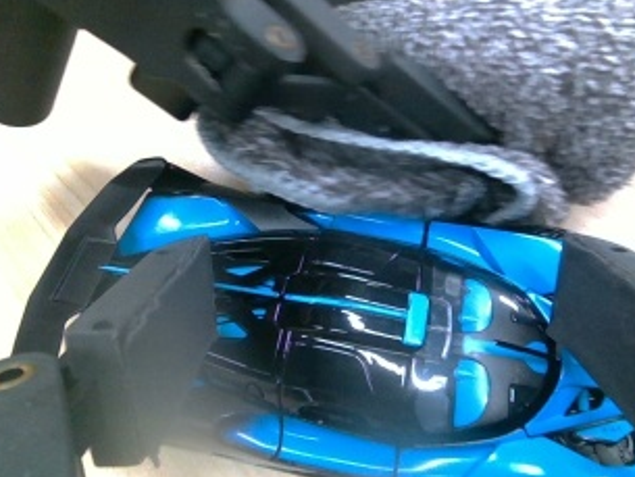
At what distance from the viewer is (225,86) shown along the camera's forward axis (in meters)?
0.08

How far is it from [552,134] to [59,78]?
0.466 ft

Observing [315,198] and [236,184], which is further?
[236,184]

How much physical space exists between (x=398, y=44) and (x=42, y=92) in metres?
0.11

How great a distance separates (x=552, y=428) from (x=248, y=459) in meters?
0.06

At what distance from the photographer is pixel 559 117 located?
4.03 inches

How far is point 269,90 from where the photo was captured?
87 millimetres

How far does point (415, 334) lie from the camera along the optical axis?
9.1 centimetres

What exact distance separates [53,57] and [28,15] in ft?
0.04

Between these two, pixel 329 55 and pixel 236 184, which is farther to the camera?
pixel 236 184

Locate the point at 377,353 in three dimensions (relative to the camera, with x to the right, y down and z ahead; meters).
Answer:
(0.012, 0.023, 0.090)

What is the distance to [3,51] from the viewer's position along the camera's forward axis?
0.422 feet

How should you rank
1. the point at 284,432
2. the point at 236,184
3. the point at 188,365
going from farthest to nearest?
the point at 236,184
the point at 284,432
the point at 188,365

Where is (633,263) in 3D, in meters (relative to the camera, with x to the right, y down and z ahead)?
(0.052, 0.004, 0.071)

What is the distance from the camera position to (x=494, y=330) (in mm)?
98

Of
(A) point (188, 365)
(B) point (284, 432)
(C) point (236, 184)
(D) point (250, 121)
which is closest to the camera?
(A) point (188, 365)

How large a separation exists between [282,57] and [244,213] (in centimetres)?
5.0

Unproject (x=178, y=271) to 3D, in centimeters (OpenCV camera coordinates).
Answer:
(-2.1, 0.5, 7.1)

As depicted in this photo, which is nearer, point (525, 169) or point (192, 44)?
point (192, 44)

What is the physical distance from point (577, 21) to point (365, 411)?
95 mm

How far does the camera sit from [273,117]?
104 mm

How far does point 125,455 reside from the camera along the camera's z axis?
61 mm

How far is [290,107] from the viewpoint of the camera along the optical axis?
0.303ft
